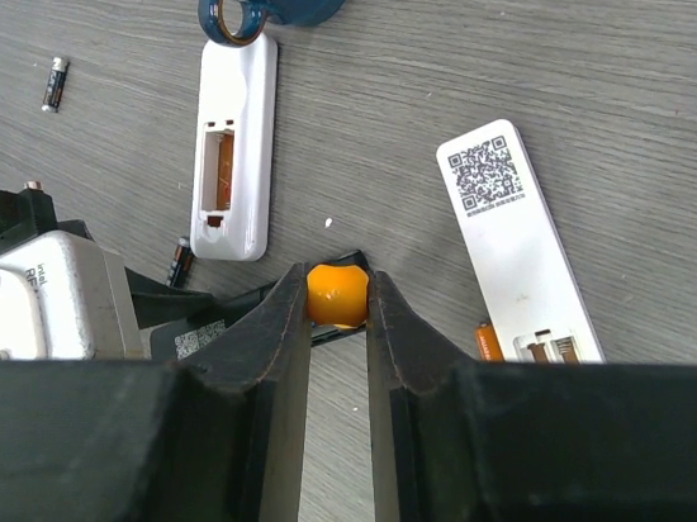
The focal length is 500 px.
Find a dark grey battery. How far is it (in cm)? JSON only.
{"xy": [57, 75], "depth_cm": 38.1}
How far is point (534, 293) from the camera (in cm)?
19.7
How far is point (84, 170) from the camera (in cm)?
36.8
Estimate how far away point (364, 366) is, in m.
0.25
